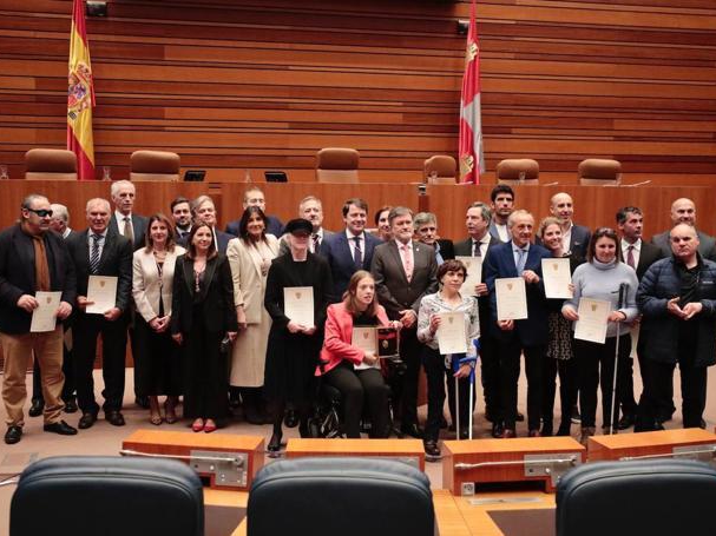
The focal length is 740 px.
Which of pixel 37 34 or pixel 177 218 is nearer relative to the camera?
pixel 177 218

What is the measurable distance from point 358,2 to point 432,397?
19.4 feet

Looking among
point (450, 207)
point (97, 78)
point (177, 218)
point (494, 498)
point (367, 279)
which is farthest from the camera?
point (97, 78)

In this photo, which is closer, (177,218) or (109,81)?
(177,218)

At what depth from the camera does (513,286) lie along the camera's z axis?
4.49 metres

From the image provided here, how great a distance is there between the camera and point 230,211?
263 inches

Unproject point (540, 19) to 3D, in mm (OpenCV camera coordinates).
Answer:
(2296, -3126, 9295)

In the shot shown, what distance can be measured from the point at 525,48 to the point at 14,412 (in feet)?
23.9

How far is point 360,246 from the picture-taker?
5234mm

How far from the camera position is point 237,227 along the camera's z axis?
19.4 feet

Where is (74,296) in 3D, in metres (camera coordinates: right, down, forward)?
(-1.88, 0.19, 4.91)

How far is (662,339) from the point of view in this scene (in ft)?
14.4

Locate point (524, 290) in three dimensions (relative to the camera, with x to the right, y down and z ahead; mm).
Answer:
(1008, 136, 4483)

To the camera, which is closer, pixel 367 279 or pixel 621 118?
pixel 367 279

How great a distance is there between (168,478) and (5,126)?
8.04 metres

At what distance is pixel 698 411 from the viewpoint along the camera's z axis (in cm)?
448

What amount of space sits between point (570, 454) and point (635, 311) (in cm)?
227

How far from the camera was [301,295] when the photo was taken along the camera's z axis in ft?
15.0

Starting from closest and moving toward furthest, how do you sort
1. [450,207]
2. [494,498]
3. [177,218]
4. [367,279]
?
[494,498] < [367,279] < [177,218] < [450,207]

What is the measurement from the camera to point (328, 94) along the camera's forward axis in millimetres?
8960

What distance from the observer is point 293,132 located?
8.92 meters

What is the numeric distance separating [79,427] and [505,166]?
15.8 feet

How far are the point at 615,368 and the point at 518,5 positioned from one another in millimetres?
6120
